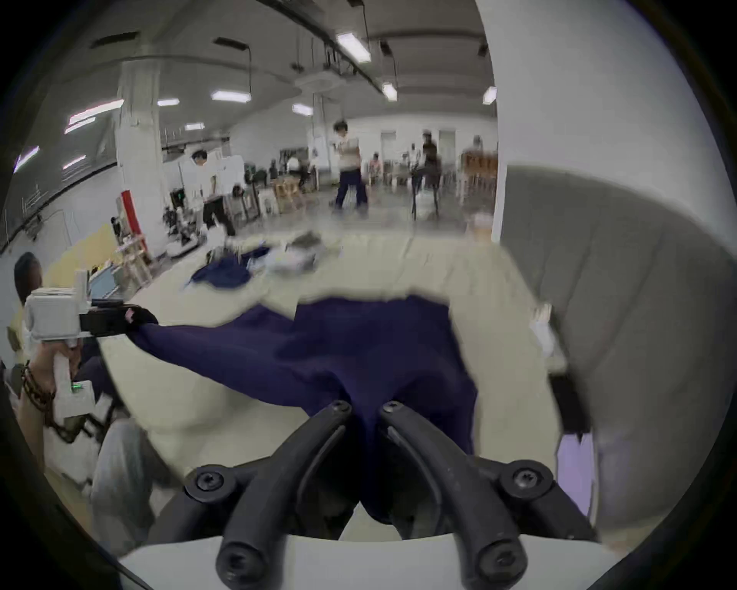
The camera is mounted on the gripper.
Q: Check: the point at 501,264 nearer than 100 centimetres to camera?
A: Yes
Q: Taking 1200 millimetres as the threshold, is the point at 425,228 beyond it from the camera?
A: Yes
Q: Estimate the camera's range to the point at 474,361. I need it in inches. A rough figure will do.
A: Roughly 15 inches.
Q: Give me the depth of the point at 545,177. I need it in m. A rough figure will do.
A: 0.40 metres from the camera.
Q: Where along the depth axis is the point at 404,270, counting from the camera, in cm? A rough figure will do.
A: Its depth is about 69 centimetres.
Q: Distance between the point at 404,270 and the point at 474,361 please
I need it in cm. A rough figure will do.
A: The distance is about 39 centimetres.
